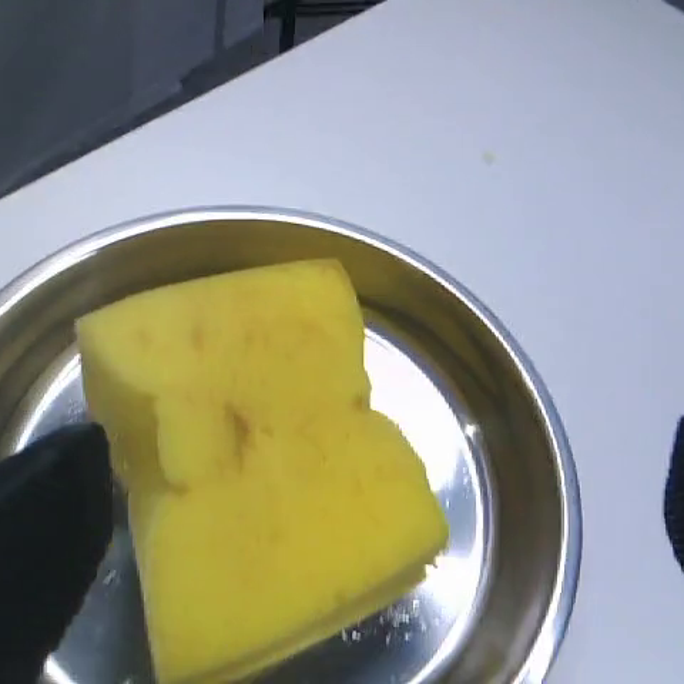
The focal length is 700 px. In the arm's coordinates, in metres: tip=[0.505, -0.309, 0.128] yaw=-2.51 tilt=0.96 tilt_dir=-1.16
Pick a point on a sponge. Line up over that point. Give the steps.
Sponge: at (261, 456)
Going straight down, the gripper lands at: (284, 606)
Error right in the image ≈ -0.011 m
Error up in the image ≈ 0.044 m
Image right, in the arm's axes = (cos(yaw), sin(yaw)) = (cos(-2.51), sin(-2.51)) = (-0.807, -0.590)
Image up, in the arm's axes = (-sin(yaw), cos(yaw)) = (0.590, -0.807)
Move = error right × image right + error up × image up = -0.011 × (-0.807, -0.590) + 0.044 × (0.590, -0.807) = (0.035, -0.029) m
New position = tip + move = (0.505, -0.309) + (0.035, -0.029) = (0.540, -0.338) m
Length of the move = √(0.035² + (-0.029)²) = 0.045 m
Already lined up (within 0.02 m)? 0.045 ≥ 0.02, so no
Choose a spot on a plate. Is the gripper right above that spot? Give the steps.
Plate: at (530, 413)
Going straight down, the gripper lands at: (284, 606)
Error right in the image ≈ 0.101 m
Error up in the image ≈ 0.084 m
Image right, in the arm's axes = (cos(yaw), sin(yaw)) = (cos(-2.51), sin(-2.51)) = (-0.807, -0.590)
Image up, in the arm's axes = (-sin(yaw), cos(yaw)) = (0.590, -0.807)
Move = error right × image right + error up × image up = 0.101 × (-0.807, -0.590) + 0.084 × (0.590, -0.807) = (-0.032, -0.127) m
New position = tip + move = (0.505, -0.309) + (-0.032, -0.127) = (0.473, -0.436) m
Length of the move = √((-0.032)² + (-0.127)²) = 0.131 m
Lined up (within 0.02 m)? 0.131 ≥ 0.02, so no
